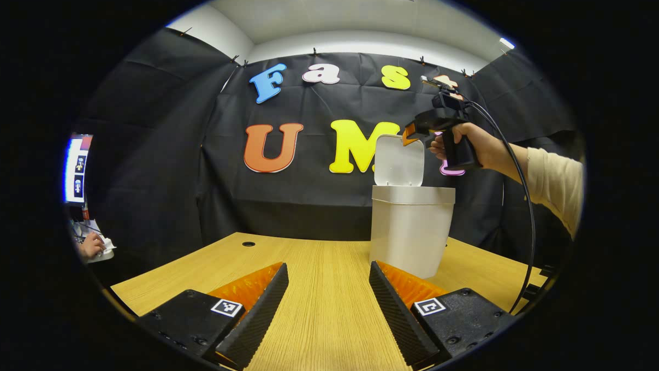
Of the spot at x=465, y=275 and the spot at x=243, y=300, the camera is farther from the spot at x=465, y=275.
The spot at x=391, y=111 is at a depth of 31.9 inches.
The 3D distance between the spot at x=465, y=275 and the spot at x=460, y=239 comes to 21.1 inches.
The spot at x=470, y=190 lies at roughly 28.4 inches from the camera.
